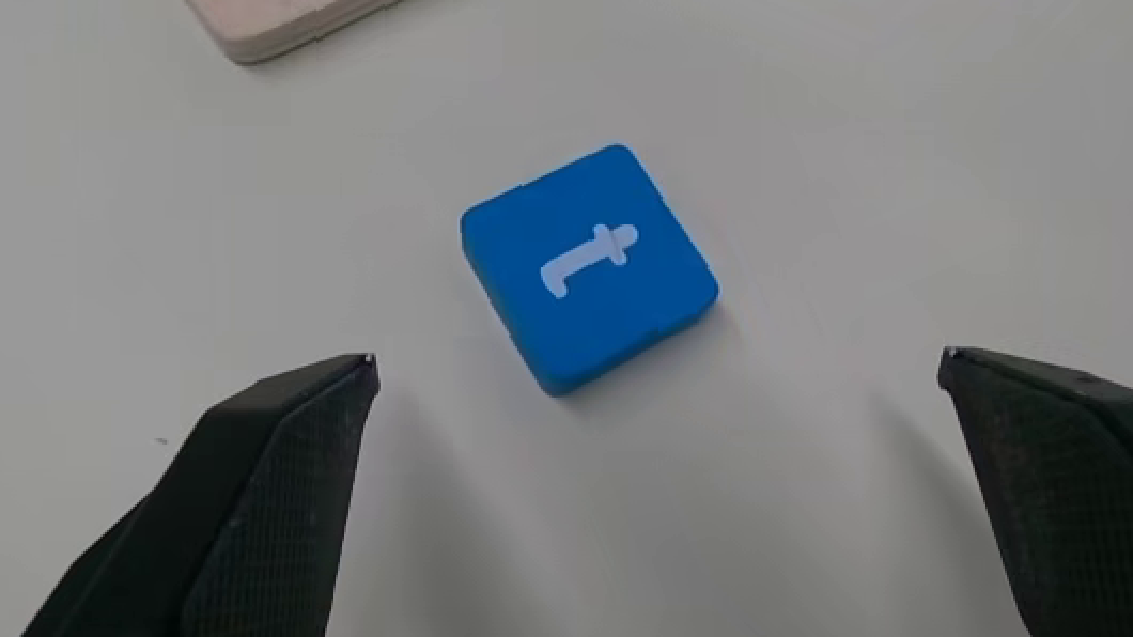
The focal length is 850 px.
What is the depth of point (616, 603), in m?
0.119
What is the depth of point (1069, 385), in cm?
8.1
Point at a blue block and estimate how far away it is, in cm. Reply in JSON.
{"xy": [593, 274], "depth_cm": 12.3}
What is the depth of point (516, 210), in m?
0.125
